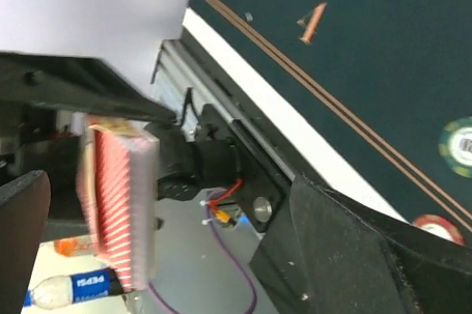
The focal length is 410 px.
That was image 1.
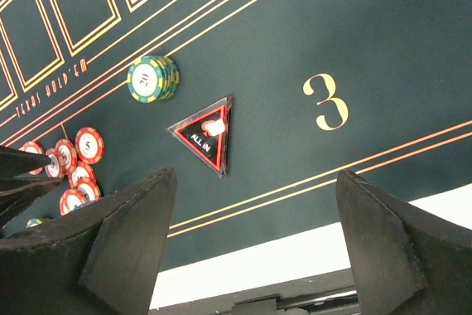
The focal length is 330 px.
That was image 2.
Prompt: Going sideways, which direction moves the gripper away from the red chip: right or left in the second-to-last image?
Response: Left

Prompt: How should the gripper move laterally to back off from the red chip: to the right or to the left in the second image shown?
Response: Right

